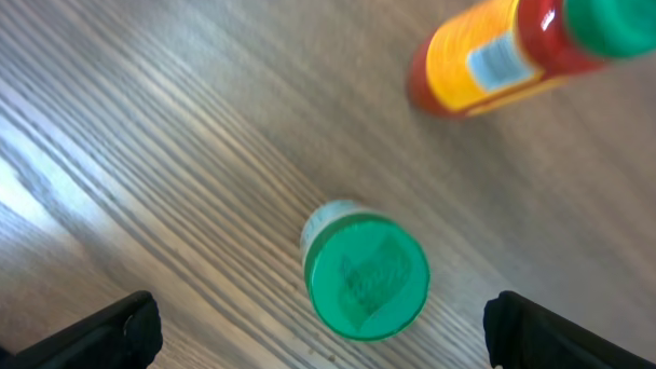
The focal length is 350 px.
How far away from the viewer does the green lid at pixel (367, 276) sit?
Roughly 0.182 m from the viewpoint.
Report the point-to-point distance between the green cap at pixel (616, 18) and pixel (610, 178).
Estimated: 0.232 m.
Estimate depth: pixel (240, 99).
Close to 0.246 m.
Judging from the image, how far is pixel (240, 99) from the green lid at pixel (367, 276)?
Roughly 0.150 m.
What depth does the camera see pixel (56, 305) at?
I'd estimate 0.243 m.
